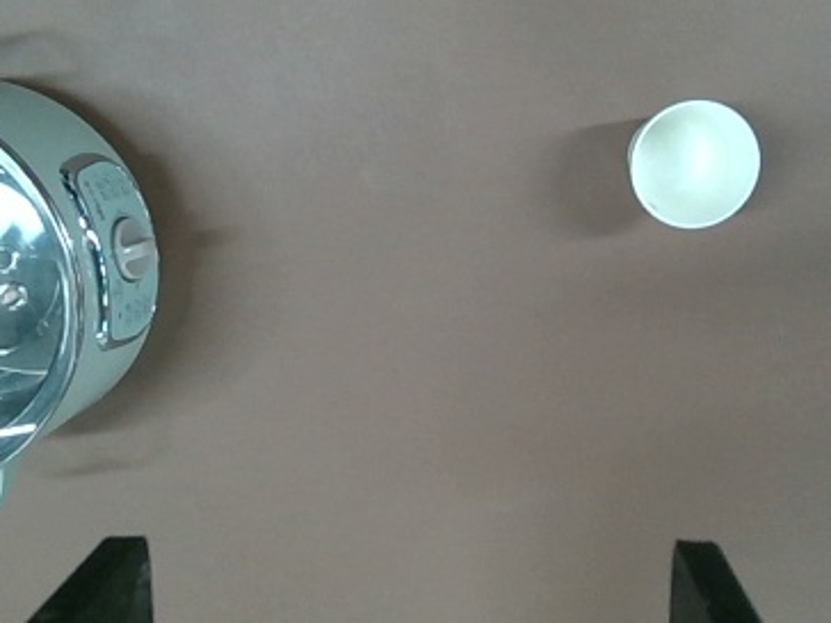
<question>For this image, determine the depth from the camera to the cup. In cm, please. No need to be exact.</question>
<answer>57</answer>
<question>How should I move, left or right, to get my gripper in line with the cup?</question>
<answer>right</answer>
